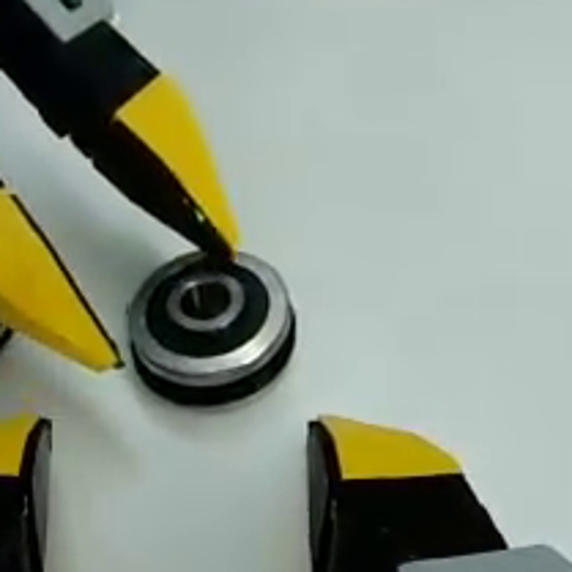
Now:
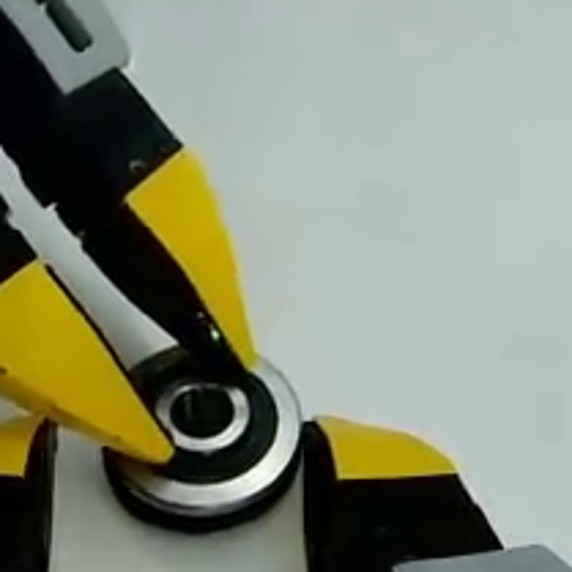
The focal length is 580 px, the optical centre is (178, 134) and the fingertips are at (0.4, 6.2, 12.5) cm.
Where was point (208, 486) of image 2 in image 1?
[213, 357]
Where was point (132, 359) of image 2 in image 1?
[150, 267]
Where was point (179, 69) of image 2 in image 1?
[186, 44]
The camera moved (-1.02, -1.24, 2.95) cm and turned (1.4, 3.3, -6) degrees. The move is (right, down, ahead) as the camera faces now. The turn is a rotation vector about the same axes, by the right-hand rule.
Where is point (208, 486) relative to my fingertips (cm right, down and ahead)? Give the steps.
In image 1: (213, 357)
Lens distortion: too large to triangulate
Depth ≈ 9.7 cm
Right of the camera ≈ 0.6 cm
Down from the camera ≈ 6.8 cm
From the fingertips = (right, down, depth) − fingertips = (0.6, 6.8, 9.7) − (0.4, 6.2, 12.5) = (0.2, 0.6, -2.8) cm
Between the fingers? maybe
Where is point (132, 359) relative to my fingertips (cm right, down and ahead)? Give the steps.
In image 1: (150, 267)
Lens distortion: too large to triangulate
Depth ≈ 14.3 cm
Right of the camera ≈ -1.2 cm
Down from the camera ≈ 5.9 cm
From the fingertips = (right, down, depth) − fingertips = (-1.2, 5.9, 14.3) − (0.4, 6.2, 12.5) = (-1.6, -0.3, 1.8) cm
Between the fingers? no
